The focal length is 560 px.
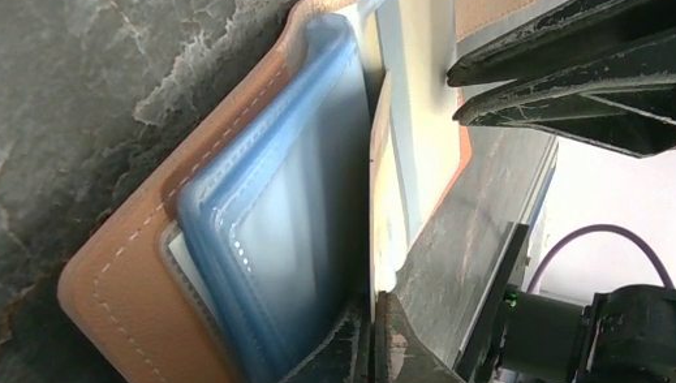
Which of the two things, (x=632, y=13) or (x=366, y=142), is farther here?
(x=632, y=13)

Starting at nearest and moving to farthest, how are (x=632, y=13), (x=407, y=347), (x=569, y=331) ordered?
1. (x=407, y=347)
2. (x=632, y=13)
3. (x=569, y=331)

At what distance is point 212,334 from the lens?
0.318ft

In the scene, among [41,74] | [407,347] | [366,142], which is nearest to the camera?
[41,74]

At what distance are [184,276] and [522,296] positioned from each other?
0.38 meters

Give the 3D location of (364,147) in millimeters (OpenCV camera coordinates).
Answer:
(7, -10, 138)

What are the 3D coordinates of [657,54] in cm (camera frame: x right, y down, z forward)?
(8.8, -3.8, 15.2)

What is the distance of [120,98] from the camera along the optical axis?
0.09 metres

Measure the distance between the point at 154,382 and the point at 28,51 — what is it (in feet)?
0.17

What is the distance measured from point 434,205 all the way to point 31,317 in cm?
13.9

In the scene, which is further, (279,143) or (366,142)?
(366,142)

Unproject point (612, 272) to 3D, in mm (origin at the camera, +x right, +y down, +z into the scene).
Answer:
(355, 105, 696)

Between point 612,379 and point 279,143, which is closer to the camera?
point 279,143

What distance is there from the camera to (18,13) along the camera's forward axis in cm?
7.2

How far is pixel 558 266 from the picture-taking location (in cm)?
72.6

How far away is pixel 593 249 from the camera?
69.7cm

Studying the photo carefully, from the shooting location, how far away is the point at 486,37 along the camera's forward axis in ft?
0.88

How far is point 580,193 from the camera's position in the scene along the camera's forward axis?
680 mm

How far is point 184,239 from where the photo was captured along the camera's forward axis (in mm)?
90

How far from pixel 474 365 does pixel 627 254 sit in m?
0.42

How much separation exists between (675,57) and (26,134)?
0.15 metres

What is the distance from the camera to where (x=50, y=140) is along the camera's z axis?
7.8 cm

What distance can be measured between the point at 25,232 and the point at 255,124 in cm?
3.9
